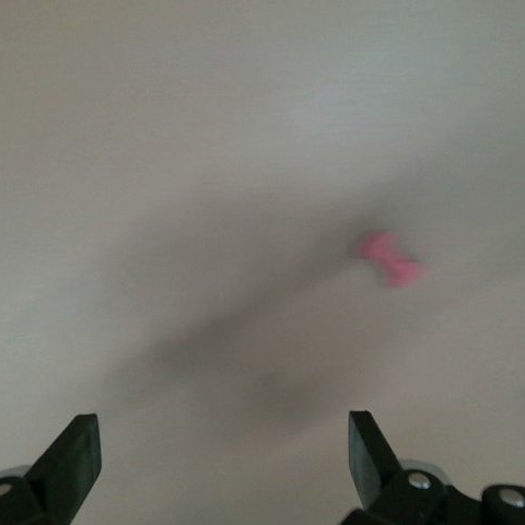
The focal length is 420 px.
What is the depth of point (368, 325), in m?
0.24
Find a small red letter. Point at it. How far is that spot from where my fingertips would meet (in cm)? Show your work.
Where the fingertips would meet: pixel (225, 418), depth ≈ 16.4 cm
Small red letter: pixel (391, 258), depth ≈ 23.2 cm
Forward = object depth − fingertip depth = 23.2 − 16.4 = 6.8 cm
Right of the fingertips ≈ 8.6 cm
Down from the fingertips ≈ -6.3 cm
Straight-line distance = √(forward² + right² + down²) = √(6.8² + 8.6² + (-6.3)²) = 12.6 cm
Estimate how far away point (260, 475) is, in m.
0.27
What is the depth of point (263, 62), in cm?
22.0
